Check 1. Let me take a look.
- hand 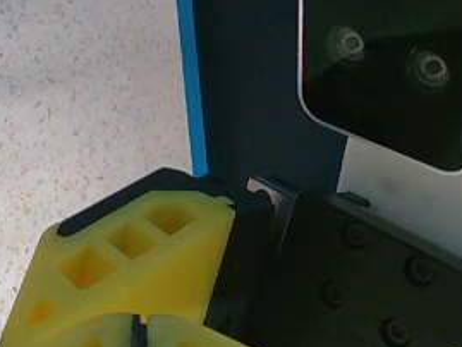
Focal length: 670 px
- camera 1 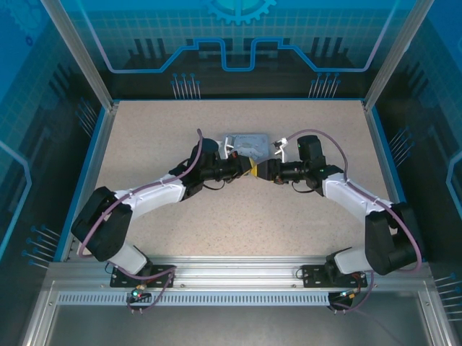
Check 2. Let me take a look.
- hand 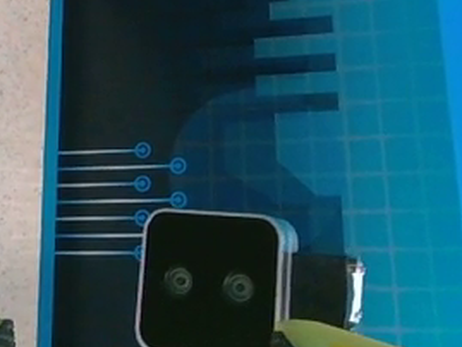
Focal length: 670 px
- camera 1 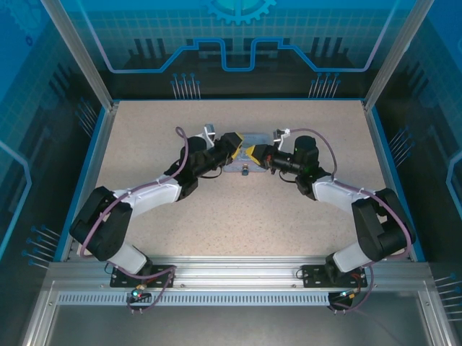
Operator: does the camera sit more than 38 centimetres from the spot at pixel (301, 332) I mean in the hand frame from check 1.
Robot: no
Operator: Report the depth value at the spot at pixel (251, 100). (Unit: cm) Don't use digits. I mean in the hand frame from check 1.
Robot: sixty-seven centimetres
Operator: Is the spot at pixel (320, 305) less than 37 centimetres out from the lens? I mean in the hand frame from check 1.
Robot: yes
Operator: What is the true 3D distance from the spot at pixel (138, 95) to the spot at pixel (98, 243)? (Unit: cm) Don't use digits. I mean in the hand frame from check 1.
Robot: thirty-nine centimetres
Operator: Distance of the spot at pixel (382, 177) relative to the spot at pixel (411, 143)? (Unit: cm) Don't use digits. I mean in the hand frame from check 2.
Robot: five centimetres
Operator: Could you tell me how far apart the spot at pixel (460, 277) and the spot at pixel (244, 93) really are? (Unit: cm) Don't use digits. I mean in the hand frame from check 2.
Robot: twenty-eight centimetres
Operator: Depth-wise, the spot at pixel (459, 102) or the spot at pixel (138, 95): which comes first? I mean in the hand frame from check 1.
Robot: the spot at pixel (459, 102)
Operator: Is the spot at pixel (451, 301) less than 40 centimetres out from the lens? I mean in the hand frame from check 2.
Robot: no
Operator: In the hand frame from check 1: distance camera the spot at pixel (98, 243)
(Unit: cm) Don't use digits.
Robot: fourteen centimetres
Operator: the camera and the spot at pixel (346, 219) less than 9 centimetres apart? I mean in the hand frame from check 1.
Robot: no
